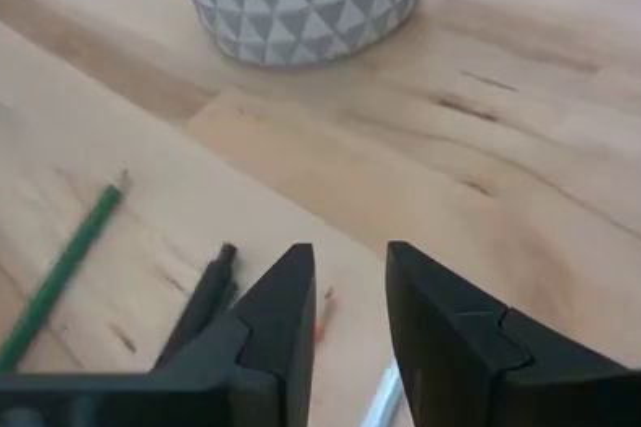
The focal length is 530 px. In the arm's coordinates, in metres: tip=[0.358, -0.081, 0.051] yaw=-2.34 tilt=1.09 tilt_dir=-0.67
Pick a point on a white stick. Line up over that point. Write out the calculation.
White stick: pixel (375, 426)
Going straight down, the gripper lands at: (379, 381)
Error right in the picture: about -0.002 m
Error up in the picture: about -0.013 m
Picture right, in the arm's axes = (cos(yaw), sin(yaw)) = (cos(-2.34), sin(-2.34)) = (-0.696, -0.718)
Picture up, in the arm's axes = (-sin(yaw), cos(yaw)) = (0.718, -0.696)
Move = error right * picture right + error up * picture up = -0.002 * (-0.696, -0.718) + (-0.013) * (0.718, -0.696) = (-0.008, 0.010) m
Target = tip + move = (0.358, -0.081) + (-0.008, 0.010) = (0.350, -0.071) m
Distance to move = sqrt((-0.008)^2 + 0.010^2) = 0.013 m
Lined up already (within 0.02 m)? 0.013 < 0.02, so yes
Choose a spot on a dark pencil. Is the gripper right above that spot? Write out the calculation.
Dark pencil: pixel (210, 297)
Going straight down, the gripper lands at: (379, 381)
Error right in the picture: about -0.057 m
Error up in the picture: about 0.031 m
Picture right, in the arm's axes = (cos(yaw), sin(yaw)) = (cos(-2.34), sin(-2.34)) = (-0.696, -0.718)
Picture up, in the arm's axes = (-sin(yaw), cos(yaw)) = (0.718, -0.696)
Move = error right * picture right + error up * picture up = -0.057 * (-0.696, -0.718) + 0.031 * (0.718, -0.696) = (0.062, 0.019) m
Target = tip + move = (0.358, -0.081) + (0.062, 0.019) = (0.420, -0.062) m
Distance to move = sqrt(0.062^2 + 0.019^2) = 0.065 m
Lined up (within 0.02 m)? 0.065 >= 0.02, so no
